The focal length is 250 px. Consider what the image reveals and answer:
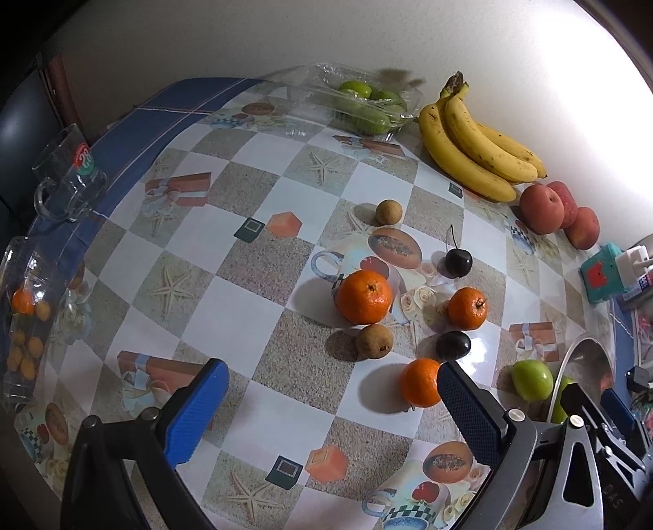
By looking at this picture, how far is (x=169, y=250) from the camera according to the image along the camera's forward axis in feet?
0.652

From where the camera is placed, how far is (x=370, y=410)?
0.170 meters

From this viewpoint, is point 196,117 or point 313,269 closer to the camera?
point 313,269

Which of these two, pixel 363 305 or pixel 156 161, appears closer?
pixel 363 305

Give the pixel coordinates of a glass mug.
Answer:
[69, 175]

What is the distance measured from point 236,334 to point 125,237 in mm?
174

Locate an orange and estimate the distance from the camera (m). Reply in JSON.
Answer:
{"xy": [423, 382], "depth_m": 0.153}

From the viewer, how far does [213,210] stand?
0.220m

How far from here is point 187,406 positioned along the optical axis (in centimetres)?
7.0

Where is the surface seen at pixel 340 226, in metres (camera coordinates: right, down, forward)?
(0.009, -0.056, 0.228)

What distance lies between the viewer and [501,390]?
18.5cm

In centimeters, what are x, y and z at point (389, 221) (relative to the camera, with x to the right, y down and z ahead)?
(5.4, -6.0, 22.2)

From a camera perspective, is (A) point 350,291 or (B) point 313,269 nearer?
(A) point 350,291

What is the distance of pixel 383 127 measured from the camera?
0.271 metres

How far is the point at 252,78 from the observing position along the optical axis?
35.6cm

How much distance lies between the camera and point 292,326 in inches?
7.42

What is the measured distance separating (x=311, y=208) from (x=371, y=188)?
71mm

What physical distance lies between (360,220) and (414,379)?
0.152 meters

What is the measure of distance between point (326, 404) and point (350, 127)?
0.332 meters
